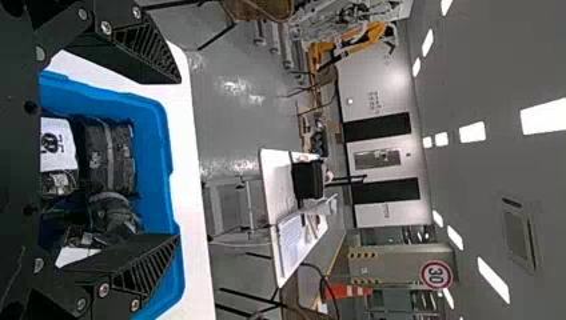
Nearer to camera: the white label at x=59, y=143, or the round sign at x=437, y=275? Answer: The white label
